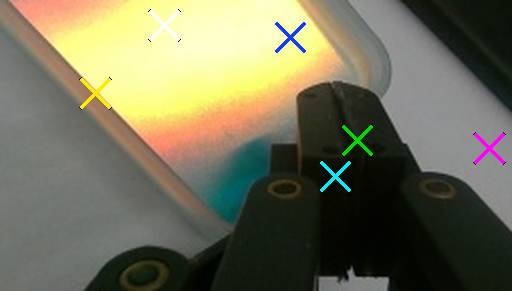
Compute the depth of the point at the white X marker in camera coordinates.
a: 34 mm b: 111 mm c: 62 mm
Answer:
b
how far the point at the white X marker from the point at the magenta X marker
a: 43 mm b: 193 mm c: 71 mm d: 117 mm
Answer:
d
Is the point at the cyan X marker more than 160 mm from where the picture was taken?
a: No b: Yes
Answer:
a
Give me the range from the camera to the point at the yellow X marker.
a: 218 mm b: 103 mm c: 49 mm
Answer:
b
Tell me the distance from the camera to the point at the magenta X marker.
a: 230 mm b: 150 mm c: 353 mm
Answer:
b
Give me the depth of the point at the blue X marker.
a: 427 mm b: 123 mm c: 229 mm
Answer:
b
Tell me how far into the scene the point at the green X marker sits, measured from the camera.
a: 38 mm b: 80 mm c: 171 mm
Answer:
b
